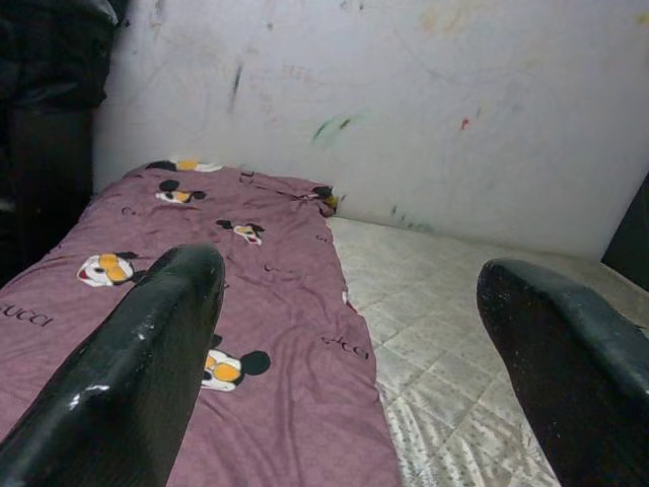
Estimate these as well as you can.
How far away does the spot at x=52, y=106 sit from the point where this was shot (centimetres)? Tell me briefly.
Its depth is about 88 centimeters.
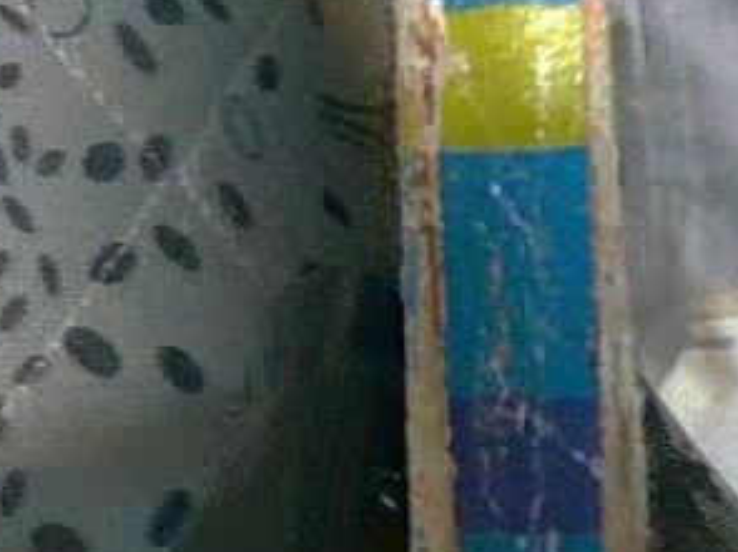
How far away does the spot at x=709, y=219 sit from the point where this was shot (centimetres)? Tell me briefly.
Its depth is about 25 centimeters.
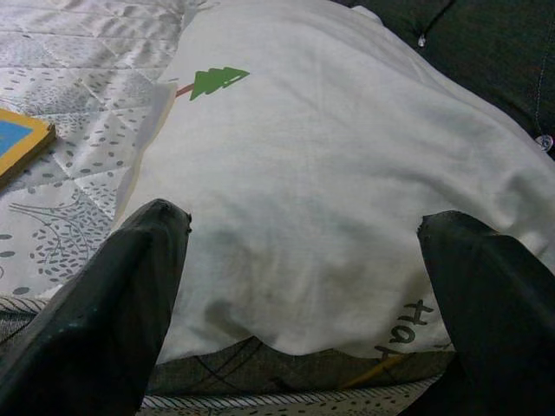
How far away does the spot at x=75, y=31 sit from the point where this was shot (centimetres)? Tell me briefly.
Its depth is about 56 centimeters.
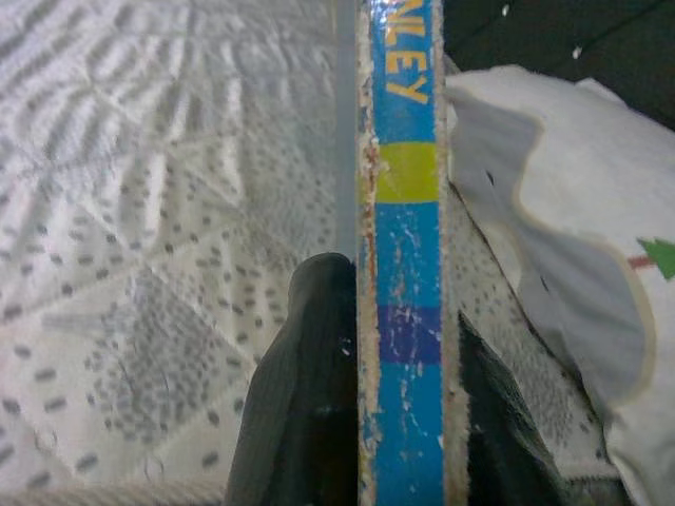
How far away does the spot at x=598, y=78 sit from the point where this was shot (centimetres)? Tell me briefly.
Its depth is about 74 centimeters.
